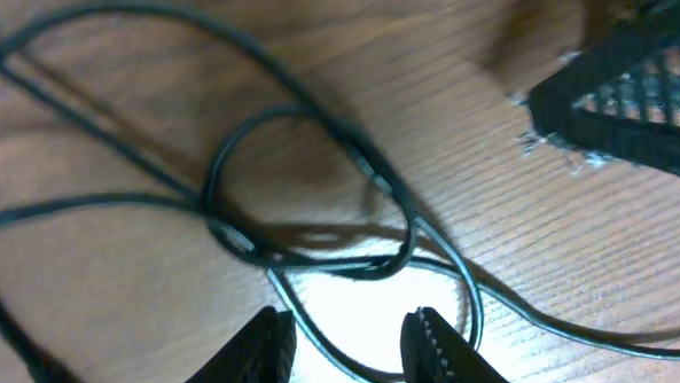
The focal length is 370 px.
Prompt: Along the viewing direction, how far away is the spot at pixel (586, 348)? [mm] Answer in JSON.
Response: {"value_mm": 159}

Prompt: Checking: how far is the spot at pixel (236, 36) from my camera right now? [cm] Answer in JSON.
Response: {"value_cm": 13.5}

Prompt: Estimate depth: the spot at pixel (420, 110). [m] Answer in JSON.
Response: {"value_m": 0.141}

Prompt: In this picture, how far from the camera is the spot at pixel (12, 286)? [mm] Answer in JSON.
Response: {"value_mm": 144}

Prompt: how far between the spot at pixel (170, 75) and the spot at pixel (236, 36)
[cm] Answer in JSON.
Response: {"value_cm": 2.8}

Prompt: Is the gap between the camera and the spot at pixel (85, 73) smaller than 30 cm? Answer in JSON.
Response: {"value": true}

